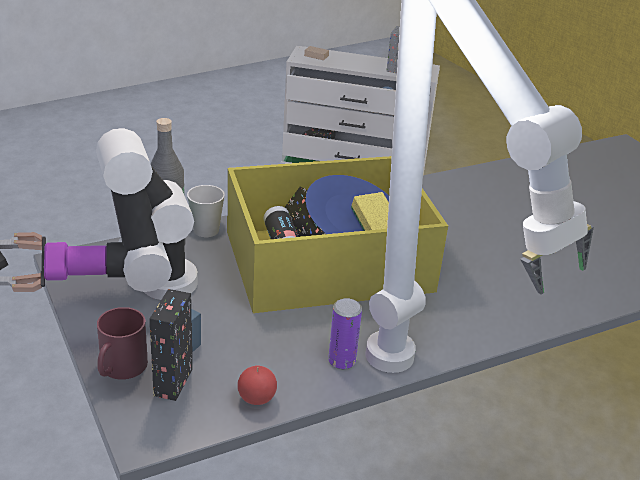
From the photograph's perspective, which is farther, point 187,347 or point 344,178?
point 344,178

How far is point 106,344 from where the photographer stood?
60.27 inches

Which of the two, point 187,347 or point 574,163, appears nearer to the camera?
point 187,347

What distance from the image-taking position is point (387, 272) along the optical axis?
5.110 ft

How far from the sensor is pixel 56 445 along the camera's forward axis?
2.534 meters

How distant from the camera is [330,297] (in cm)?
179.7

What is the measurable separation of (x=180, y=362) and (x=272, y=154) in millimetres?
2620

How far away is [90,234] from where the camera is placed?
135.32 inches

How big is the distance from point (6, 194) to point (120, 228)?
7.179ft

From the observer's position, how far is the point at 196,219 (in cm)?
195.5

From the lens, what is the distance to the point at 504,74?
1204 millimetres

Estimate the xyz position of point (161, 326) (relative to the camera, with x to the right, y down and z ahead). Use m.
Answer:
(-0.265, 0.145, 1.459)

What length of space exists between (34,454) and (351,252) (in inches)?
51.23

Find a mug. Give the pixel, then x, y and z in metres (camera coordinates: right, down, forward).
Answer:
(122, 350), at (-0.350, 0.196, 1.547)

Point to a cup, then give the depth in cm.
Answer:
(206, 209), 192.9 cm

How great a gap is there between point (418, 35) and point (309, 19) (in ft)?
12.595

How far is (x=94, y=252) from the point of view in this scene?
65.71 inches

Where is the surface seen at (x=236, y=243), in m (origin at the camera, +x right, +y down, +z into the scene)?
(-0.181, 0.008, 1.887)

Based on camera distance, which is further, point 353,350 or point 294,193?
point 294,193
